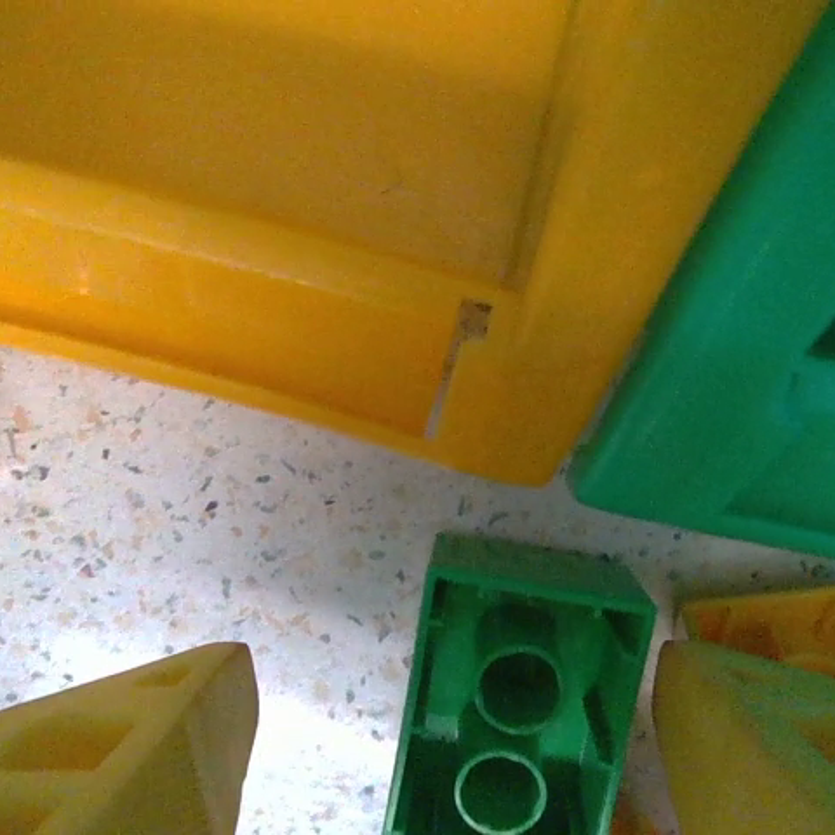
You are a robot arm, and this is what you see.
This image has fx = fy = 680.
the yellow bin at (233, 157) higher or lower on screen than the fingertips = higher
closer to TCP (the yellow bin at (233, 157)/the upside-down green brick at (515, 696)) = upside-down green brick
